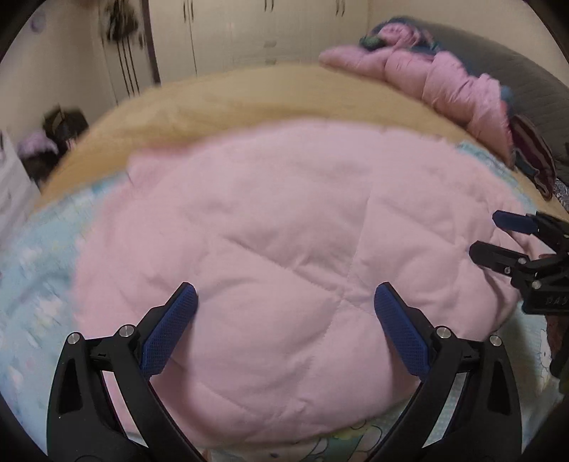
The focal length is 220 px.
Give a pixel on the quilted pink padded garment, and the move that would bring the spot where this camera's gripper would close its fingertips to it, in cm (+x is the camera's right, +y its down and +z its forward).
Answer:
(284, 256), offset (0.0, -1.7, 0.1)

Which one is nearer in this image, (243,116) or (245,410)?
(245,410)

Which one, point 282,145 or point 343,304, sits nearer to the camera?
point 343,304

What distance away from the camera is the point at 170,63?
152.6 cm

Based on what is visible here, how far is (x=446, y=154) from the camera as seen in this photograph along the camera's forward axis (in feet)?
0.702

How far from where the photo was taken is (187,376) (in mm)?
87

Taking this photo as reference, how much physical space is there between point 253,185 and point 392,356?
0.489 feet

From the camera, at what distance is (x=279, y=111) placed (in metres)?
0.505

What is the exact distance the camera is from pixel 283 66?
1.126 meters

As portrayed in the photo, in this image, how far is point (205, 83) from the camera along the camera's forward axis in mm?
867

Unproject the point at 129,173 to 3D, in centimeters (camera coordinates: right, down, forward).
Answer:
(-18.5, -6.4, 20.9)

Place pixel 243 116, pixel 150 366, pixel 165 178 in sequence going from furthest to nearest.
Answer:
1. pixel 243 116
2. pixel 165 178
3. pixel 150 366

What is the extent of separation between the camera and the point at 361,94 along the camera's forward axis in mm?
696

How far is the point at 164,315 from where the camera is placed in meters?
0.080

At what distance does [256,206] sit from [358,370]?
122mm

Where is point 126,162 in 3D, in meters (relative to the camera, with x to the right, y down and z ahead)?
(-0.352, -0.144, 0.379)

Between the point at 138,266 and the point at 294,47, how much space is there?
2564mm

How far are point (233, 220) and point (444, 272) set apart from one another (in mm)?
148
